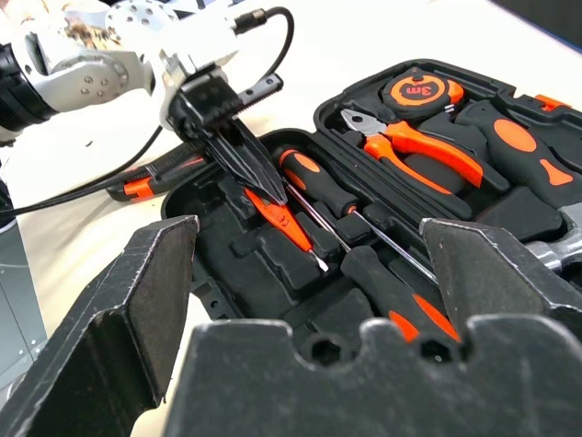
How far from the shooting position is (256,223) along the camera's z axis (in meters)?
0.274

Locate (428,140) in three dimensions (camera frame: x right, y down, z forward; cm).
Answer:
(10.2, -5.8, 27.0)

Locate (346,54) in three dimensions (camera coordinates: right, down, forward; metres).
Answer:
(0.065, -0.194, 0.431)

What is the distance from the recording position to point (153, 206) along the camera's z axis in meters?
0.325

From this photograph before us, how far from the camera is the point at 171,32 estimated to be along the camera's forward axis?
217 mm

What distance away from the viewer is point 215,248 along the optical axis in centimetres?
27.1

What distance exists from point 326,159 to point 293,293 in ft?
0.372

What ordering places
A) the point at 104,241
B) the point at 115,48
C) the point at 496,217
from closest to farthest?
the point at 496,217 → the point at 115,48 → the point at 104,241

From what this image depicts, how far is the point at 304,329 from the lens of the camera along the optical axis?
0.693 feet

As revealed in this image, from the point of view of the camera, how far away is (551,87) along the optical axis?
1.019 ft

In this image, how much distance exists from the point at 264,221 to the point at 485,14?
0.370 meters

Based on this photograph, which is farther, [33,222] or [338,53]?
[338,53]

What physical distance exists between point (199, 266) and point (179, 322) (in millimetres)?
165

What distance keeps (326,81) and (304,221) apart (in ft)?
0.697

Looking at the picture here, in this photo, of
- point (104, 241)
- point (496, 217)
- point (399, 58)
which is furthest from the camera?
point (399, 58)

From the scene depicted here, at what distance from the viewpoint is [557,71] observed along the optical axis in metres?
0.323

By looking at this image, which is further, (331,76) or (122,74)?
(331,76)

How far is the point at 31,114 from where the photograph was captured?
0.271 m

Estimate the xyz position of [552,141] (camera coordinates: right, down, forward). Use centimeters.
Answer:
(17.9, -5.3, 25.0)

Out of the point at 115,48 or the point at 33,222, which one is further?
the point at 33,222

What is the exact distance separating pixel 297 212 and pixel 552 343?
221 mm

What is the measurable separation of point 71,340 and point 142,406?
0.86 inches

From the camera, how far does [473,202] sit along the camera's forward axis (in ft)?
0.788
